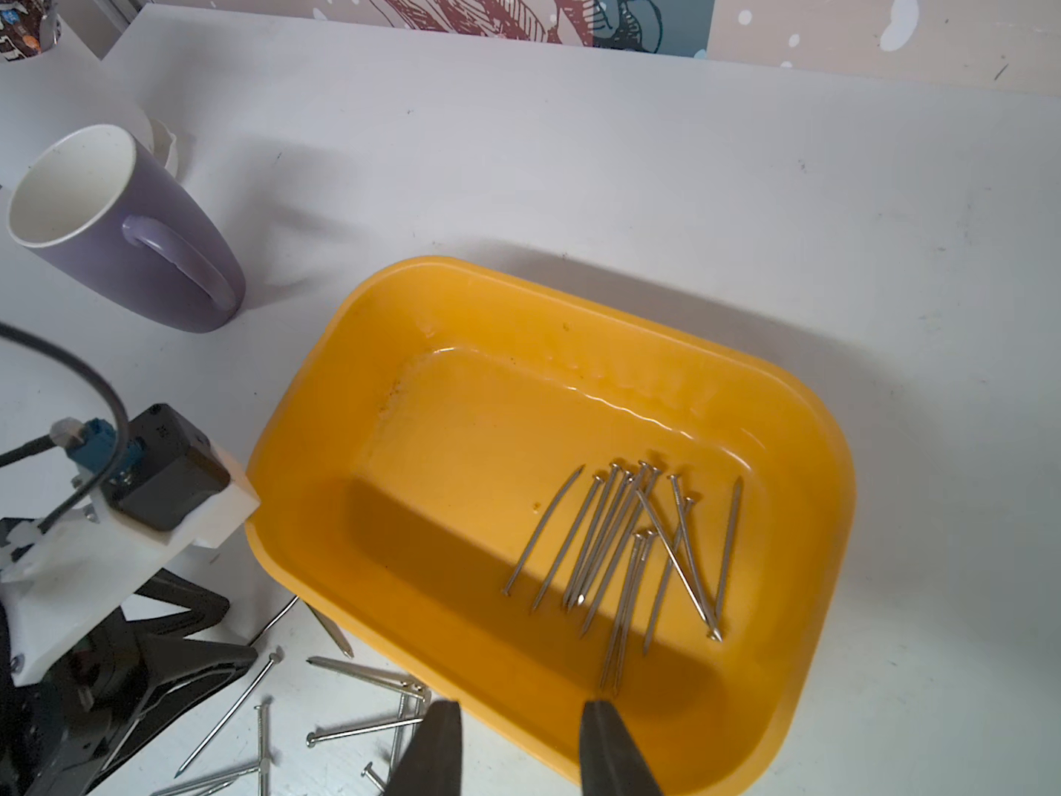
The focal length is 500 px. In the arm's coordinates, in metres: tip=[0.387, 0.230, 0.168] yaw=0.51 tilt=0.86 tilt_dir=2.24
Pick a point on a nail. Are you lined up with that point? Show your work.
Nail: pixel (582, 465)
Spot straight below the gripper: (578, 686)
Gap right in the picture ≈ 0.006 m
Gap up in the picture ≈ 0.100 m
Picture right, in the arm's axes = (cos(yaw), sin(yaw)) = (cos(0.51), sin(0.51)) = (0.873, 0.488)
Picture up, in the arm's axes = (-sin(yaw), cos(yaw)) = (-0.488, 0.873)
Move = gap right × picture right + gap up × picture up = 0.006 × (0.873, 0.488) + 0.100 × (-0.488, 0.873) = (-0.044, 0.090) m
New position = tip + move = (0.387, 0.230) + (-0.044, 0.090) = (0.343, 0.320) m
Distance to move = √((-0.044)² + 0.090²) = 0.100 m
Lined up (within 0.02 m)? 0.100 ≥ 0.02, so no
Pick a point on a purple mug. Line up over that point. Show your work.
Purple mug: pixel (107, 217)
Spot straight below the gripper: (578, 686)
Gap right in the picture ≈ -0.230 m
Gap up in the picture ≈ 0.205 m
Picture right, in the arm's axes = (cos(yaw), sin(yaw)) = (cos(0.51), sin(0.51)) = (0.873, 0.488)
Picture up, in the arm's axes = (-sin(yaw), cos(yaw)) = (-0.488, 0.873)
Move = gap right × picture right + gap up × picture up = -0.230 × (0.873, 0.488) + 0.205 × (-0.488, 0.873) = (-0.301, 0.067) m
New position = tip + move = (0.387, 0.230) + (-0.301, 0.067) = (0.086, 0.297) m
Distance to move = √((-0.301)² + 0.067²) = 0.308 m
Lined up before moving (within 0.02 m)? 0.308 ≥ 0.02, so no
